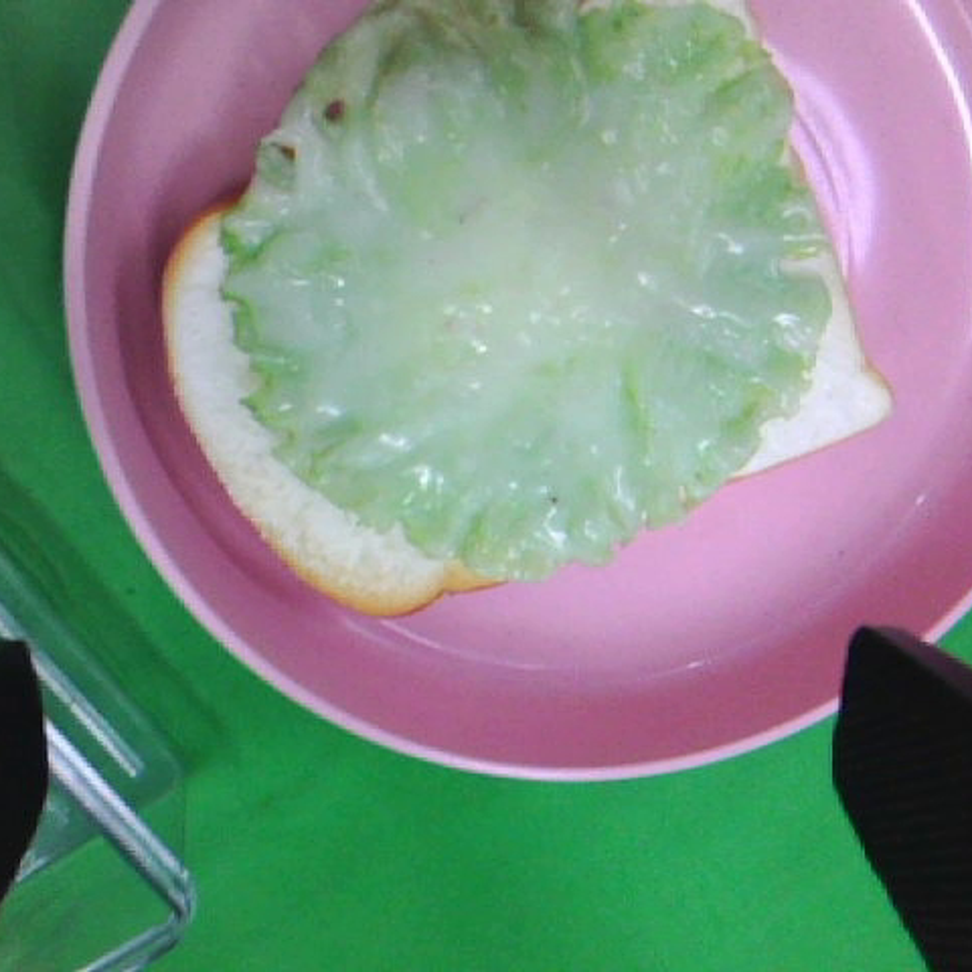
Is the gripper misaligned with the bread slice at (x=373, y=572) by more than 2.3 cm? yes
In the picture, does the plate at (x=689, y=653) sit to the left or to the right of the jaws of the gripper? right
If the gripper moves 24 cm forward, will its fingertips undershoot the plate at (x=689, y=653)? no
